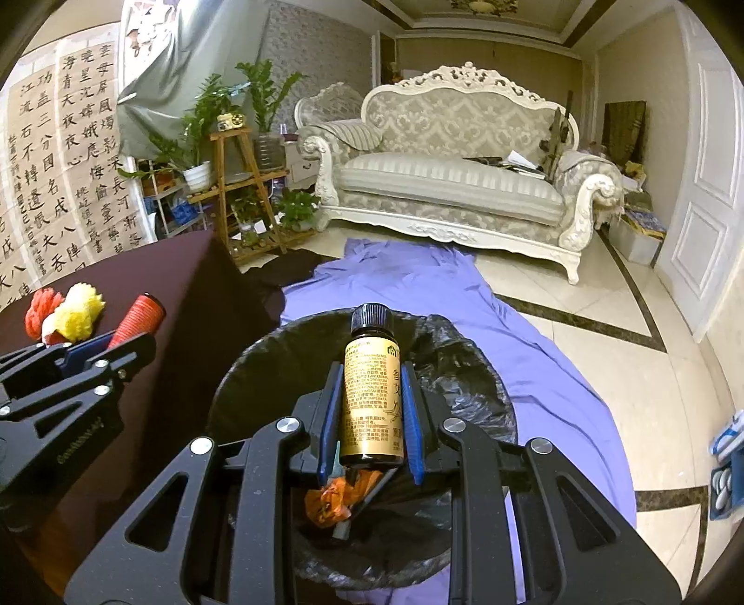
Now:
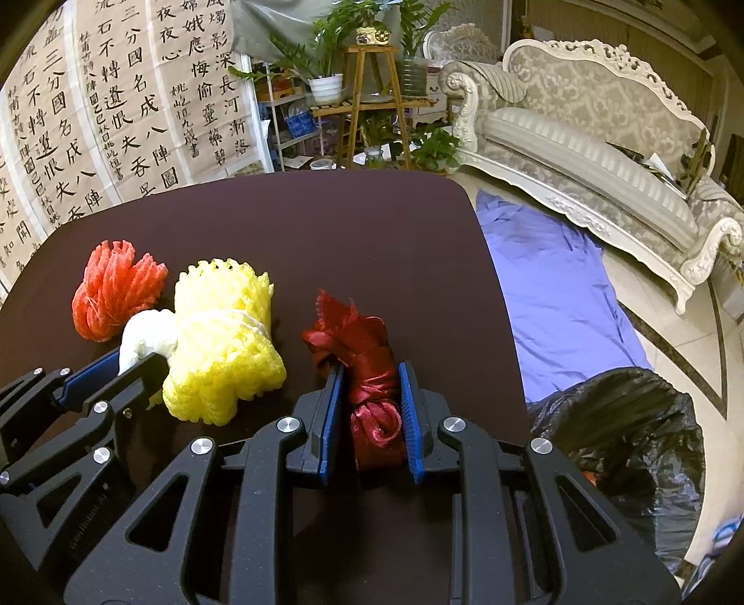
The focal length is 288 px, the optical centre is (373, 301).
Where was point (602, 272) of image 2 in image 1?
[476, 275]
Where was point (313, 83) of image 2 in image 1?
[186, 173]
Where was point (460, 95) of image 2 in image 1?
[316, 156]
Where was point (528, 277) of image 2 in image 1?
[394, 300]
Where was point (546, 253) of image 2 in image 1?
[411, 276]
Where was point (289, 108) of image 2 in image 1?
[173, 198]
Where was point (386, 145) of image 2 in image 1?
[259, 219]
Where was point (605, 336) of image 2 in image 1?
[485, 328]
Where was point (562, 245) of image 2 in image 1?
[430, 263]
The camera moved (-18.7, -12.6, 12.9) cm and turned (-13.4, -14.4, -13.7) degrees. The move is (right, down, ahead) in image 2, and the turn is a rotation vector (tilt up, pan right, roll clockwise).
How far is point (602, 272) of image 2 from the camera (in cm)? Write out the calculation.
Match in image 1: (476, 275)
Lens distortion: too large to triangulate
Estimated depth: about 99.7 cm
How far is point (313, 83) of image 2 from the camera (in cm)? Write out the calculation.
Match in image 1: (186, 173)
Lens distortion: too large to triangulate
Estimated depth: about 94.1 cm
